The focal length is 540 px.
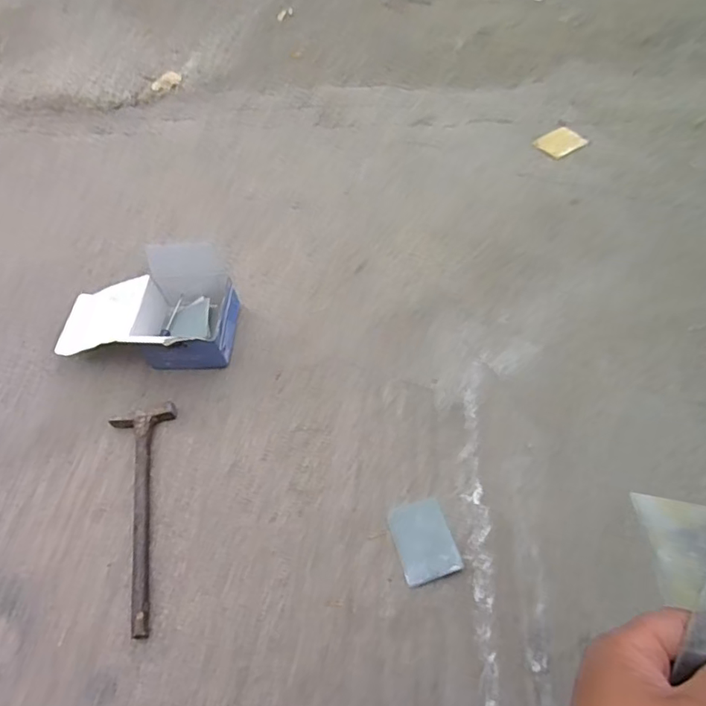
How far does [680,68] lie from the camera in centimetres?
132.7

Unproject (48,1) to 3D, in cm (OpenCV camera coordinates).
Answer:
(-103.3, -119.8, 183.2)

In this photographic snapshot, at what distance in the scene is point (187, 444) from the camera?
80.5 cm

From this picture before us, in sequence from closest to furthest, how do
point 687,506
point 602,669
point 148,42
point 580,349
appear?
point 602,669, point 687,506, point 580,349, point 148,42

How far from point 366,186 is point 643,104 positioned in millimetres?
691

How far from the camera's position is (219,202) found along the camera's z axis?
1.109 m

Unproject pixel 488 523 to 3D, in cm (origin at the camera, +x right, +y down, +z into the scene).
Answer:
(17.8, 22.3, 70.4)

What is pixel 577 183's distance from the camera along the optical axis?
3.478 ft

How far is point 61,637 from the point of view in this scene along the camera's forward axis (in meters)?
0.671

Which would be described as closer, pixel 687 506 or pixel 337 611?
pixel 687 506

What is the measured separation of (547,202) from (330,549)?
0.763 meters

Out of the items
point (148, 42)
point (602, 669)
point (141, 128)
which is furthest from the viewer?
point (148, 42)

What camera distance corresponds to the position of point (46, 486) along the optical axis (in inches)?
31.03

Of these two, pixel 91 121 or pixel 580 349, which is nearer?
pixel 580 349

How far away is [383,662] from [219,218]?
832 millimetres

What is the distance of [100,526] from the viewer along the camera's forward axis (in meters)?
0.748

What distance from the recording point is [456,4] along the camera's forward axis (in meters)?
1.609

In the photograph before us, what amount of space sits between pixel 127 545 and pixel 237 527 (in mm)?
147

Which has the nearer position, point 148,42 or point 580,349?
point 580,349

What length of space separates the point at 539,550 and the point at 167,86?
1.499 meters

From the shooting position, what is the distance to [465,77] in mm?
1393

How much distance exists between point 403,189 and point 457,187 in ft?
0.357

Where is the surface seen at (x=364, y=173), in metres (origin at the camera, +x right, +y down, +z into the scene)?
(0.025, -0.382, 1.128)
